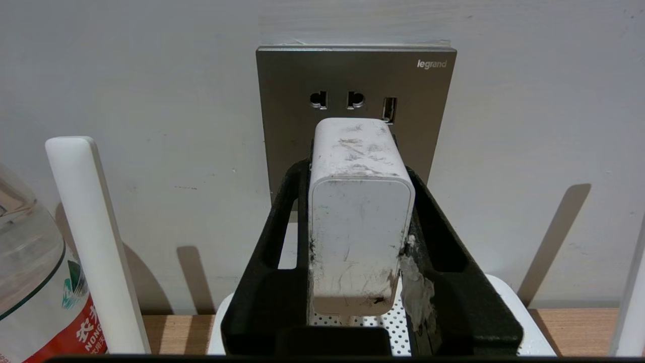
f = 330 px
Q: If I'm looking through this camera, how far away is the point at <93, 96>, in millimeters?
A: 158 mm
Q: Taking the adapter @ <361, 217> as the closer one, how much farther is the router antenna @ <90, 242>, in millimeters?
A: 21 mm
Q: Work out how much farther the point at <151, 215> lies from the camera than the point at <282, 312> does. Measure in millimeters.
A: 128 mm
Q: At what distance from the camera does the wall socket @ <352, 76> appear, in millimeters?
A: 152 mm
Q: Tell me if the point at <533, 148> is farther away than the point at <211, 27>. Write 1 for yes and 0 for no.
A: 1
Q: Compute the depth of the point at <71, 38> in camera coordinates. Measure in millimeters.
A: 144 mm
